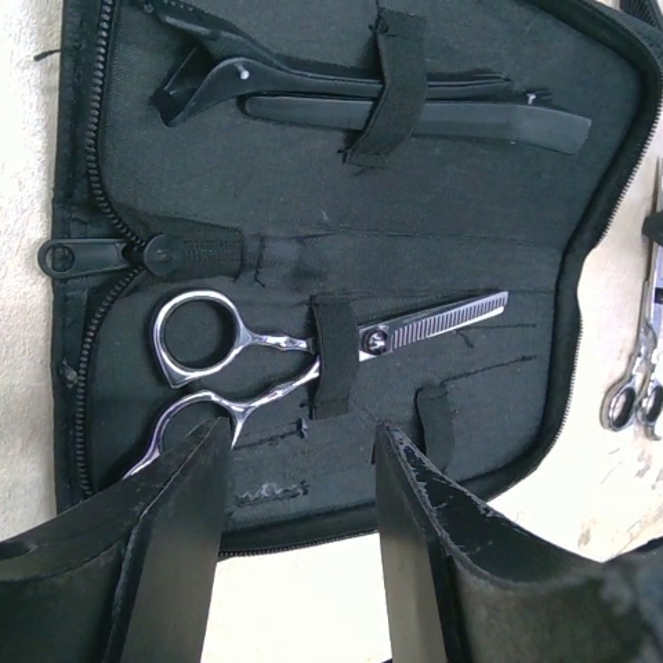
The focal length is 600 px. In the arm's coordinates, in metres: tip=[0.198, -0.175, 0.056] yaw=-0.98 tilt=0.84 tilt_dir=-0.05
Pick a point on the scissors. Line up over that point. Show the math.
Scissors: pixel (394, 332)
Where the gripper would land: (231, 394)
Error right in the image ≈ 0.061 m
Error up in the image ≈ 0.013 m
Image right, in the arm's axes = (cos(yaw), sin(yaw)) = (cos(-0.98), sin(-0.98)) = (0.557, -0.830)
Image up, in the arm's axes = (-sin(yaw), cos(yaw)) = (0.830, 0.557)
Move = error right · image right + error up · image up = 0.061 · (0.557, -0.830) + 0.013 · (0.830, 0.557) = (0.045, -0.043) m
New position = tip + move = (0.198, -0.175) + (0.045, -0.043) = (0.243, -0.218) m
Length of the move = √(0.045² + (-0.043)²) = 0.062 m
Lined up before the move (within 0.02 m)? 0.062 ≥ 0.02, so no
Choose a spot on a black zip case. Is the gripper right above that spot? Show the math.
Black zip case: pixel (337, 200)
Where the gripper would land: (231, 394)
Error right in the image ≈ 0.034 m
Error up in the image ≈ 0.058 m
Image right, in the arm's axes = (cos(yaw), sin(yaw)) = (cos(-0.98), sin(-0.98)) = (0.557, -0.830)
Image up, in the arm's axes = (-sin(yaw), cos(yaw)) = (0.830, 0.557)
Move = error right · image right + error up · image up = 0.034 · (0.557, -0.830) + 0.058 · (0.830, 0.557) = (0.067, 0.004) m
New position = tip + move = (0.198, -0.175) + (0.067, 0.004) = (0.265, -0.171) m
Length of the move = √(0.067² + 0.004²) = 0.067 m
Lined up (within 0.02 m)? 0.067 ≥ 0.02, so no
